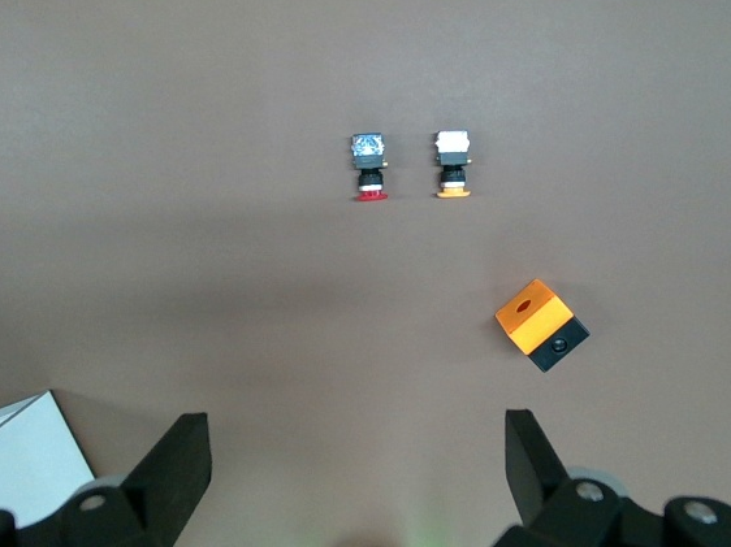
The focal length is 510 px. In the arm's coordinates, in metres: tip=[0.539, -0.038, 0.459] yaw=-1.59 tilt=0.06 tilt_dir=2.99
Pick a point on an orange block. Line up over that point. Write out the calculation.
Orange block: at (536, 312)
Spot straight below the gripper: (380, 220)
Offset right in the image ≈ 0.175 m
Offset up in the image ≈ -0.099 m
Image right, in the arm's axes = (cos(yaw), sin(yaw)) = (cos(-1.59), sin(-1.59)) = (-0.019, -1.000)
Image up, in the arm's axes = (-sin(yaw), cos(yaw)) = (1.000, -0.019)
Move = offset right × image right + offset up × image up = 0.175 × (-0.019, -1.000) + (-0.099) × (1.000, -0.019) = (-0.102, -0.173) m
Goal = tip + move = (0.539, -0.038) + (-0.102, -0.173) = (0.437, -0.211) m
Distance to move = √((-0.102)² + (-0.173)²) = 0.201 m
Lined up to begin with (within 0.02 m)? 0.201 ≥ 0.02, so no
